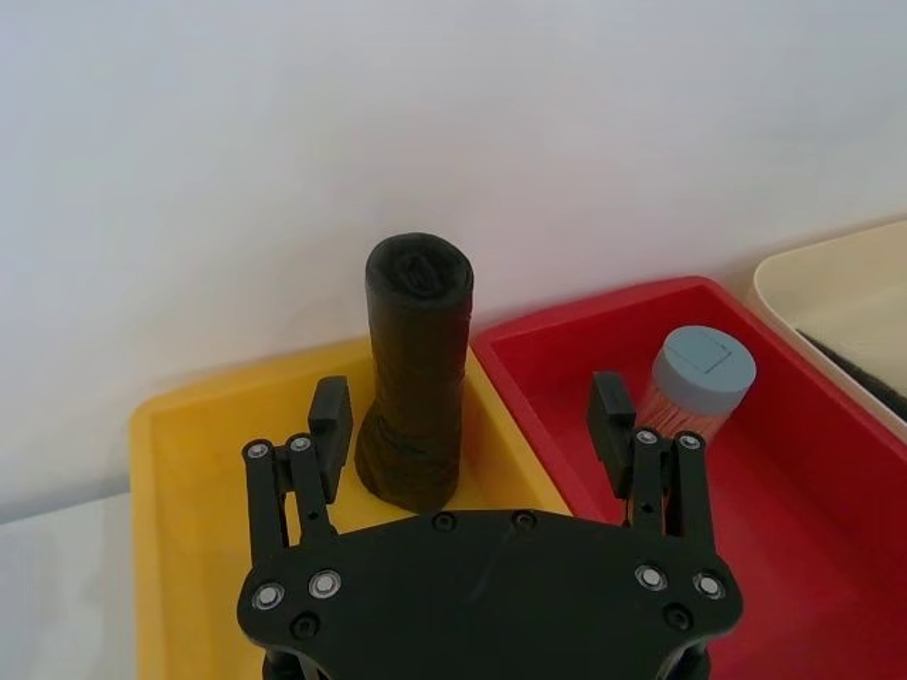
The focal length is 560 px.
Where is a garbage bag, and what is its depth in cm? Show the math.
Location: (414, 371)
Edge pixels: (375, 370), (464, 375)
Size in pixels = √((464 − 375)² + (375 − 370)²) = 89 px
Actual size ≈ 3.9 cm
Depth = focal length × actual size / size in pixels = 560 × 3.9 / 89 = 24.5 cm
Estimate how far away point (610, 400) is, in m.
0.164
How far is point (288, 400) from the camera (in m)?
0.314
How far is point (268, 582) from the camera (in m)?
0.110
